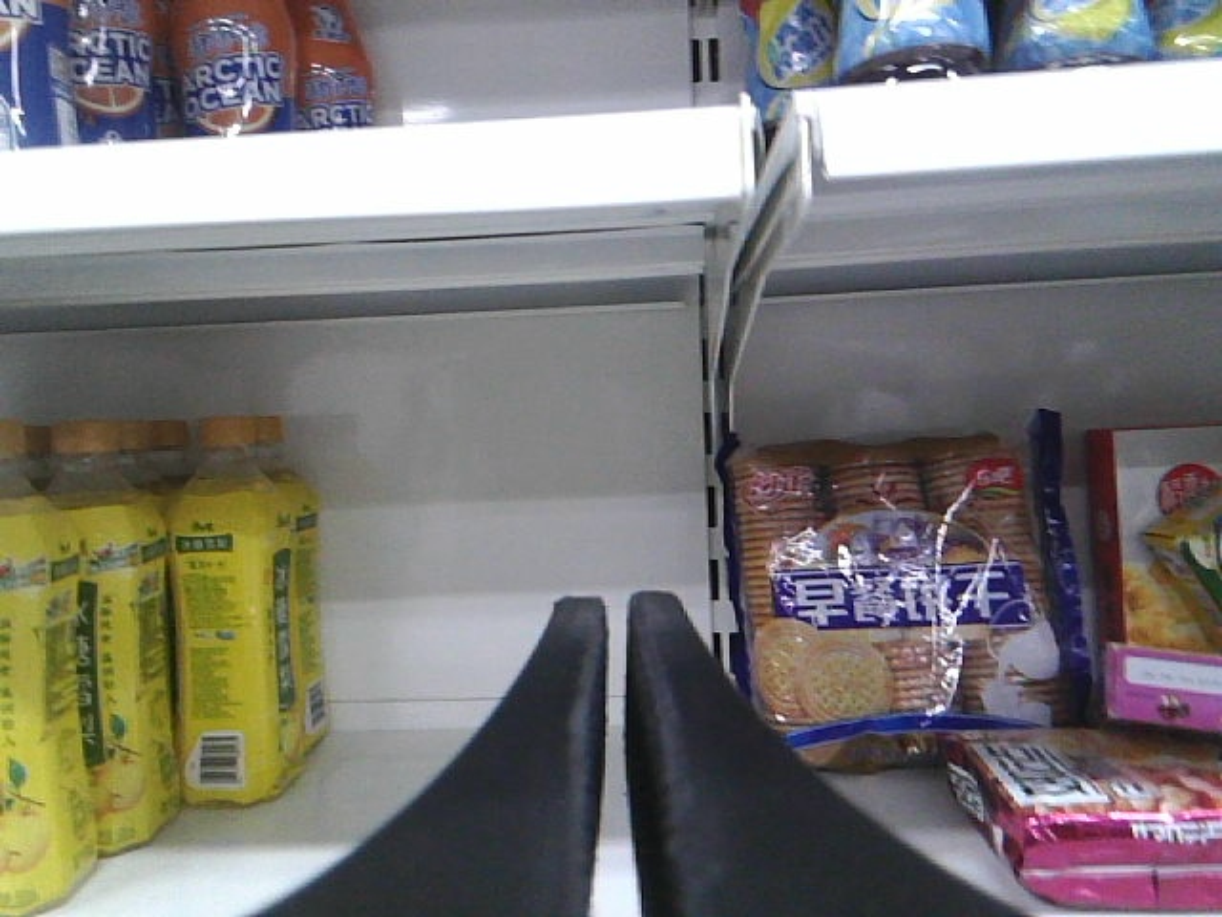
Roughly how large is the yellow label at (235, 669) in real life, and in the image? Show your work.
True size ≈ 17.6 cm
Edge pixels: (227, 487), (241, 804)
Apparent size = √((241 - 227)² + (804 - 487)²) = 317 px
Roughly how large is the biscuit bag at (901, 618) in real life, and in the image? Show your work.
True size ≈ 17.8 cm
Edge pixels: (875, 446), (923, 761)
Apparent size = √((923 - 875)² + (761 - 446)²) = 319 px
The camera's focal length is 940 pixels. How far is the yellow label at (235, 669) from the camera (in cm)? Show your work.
Distance from the camera = focal length · true size / apparent size = 940 · 17.6 / 317 = 52.2 cm
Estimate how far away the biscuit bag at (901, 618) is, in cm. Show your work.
Distance from the camera = focal length · true size / apparent size = 940 · 17.8 / 319 = 52.5 cm
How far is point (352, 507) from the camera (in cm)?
64.6
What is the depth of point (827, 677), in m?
0.527
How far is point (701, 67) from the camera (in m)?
0.624
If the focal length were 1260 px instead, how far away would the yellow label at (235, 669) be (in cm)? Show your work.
Distance from the camera = focal length · true size / apparent size = 1260 · 17.6 / 317 = 70.0 cm
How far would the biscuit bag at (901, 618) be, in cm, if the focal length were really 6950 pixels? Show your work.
Distance from the camera = focal length · true size / apparent size = 6950 · 17.8 / 319 = 387.8 cm
